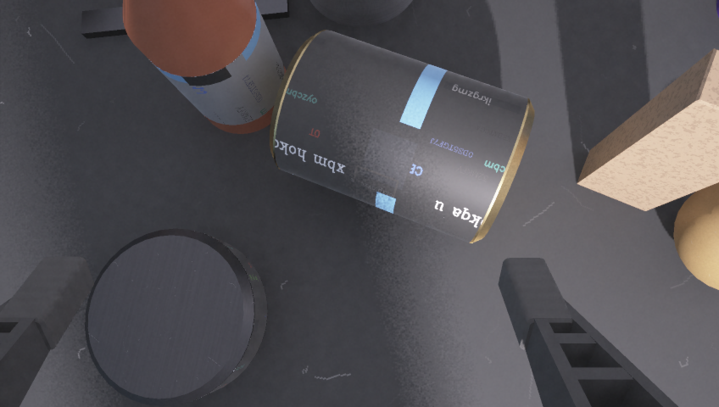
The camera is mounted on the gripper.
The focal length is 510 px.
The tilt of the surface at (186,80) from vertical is 0°.
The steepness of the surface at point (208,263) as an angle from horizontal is 0°.
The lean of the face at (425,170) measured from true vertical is 58°.
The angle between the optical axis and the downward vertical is 12°.
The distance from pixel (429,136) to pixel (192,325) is 14.2 cm.
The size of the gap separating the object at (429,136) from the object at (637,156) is 4.1 cm.
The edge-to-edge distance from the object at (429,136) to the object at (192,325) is 4.7 cm.
